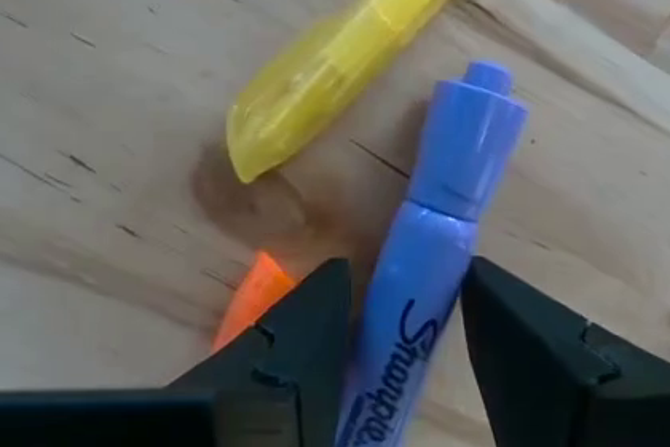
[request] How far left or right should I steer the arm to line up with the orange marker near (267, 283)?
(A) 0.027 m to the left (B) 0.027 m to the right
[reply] A
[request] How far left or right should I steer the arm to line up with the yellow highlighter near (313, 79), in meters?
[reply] 0.018 m to the left
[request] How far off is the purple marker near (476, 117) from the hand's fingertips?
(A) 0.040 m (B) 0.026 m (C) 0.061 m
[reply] A
